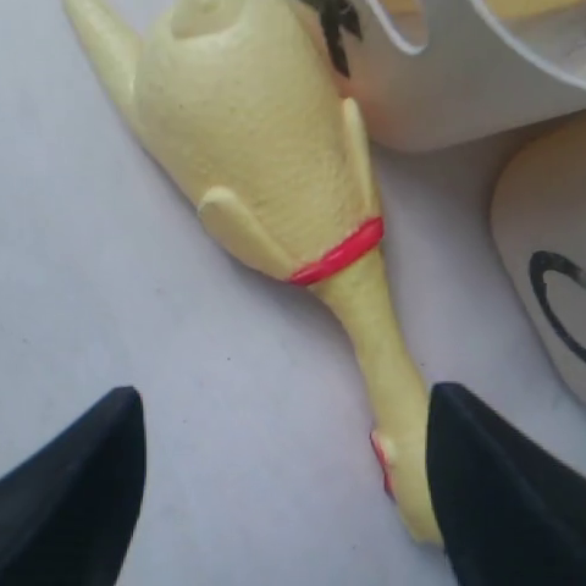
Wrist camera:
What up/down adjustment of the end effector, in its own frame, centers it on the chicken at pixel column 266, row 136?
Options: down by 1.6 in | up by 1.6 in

up by 1.6 in

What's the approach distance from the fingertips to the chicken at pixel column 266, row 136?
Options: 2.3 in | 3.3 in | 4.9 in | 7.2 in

4.9 in

